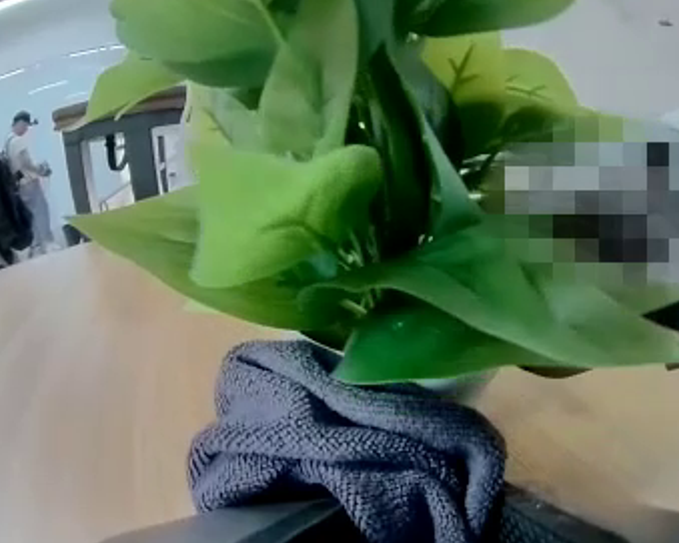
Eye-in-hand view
<question>How far is the grey-blue knitted cloth at column 365, row 461 from where the picture was taken? I need it in centimeters. Format: JSON</question>
<answer>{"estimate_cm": 8.2}</answer>
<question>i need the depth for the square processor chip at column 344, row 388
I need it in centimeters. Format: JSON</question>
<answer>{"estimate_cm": null}</answer>
